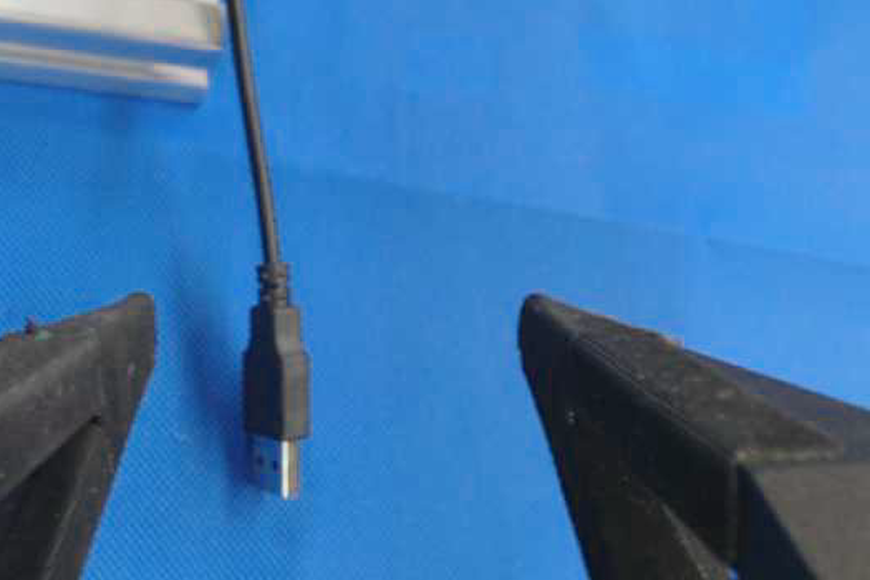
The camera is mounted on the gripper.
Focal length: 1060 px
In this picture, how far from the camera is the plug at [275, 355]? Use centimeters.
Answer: 20.9 cm
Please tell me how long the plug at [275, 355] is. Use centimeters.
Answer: 4.6 cm
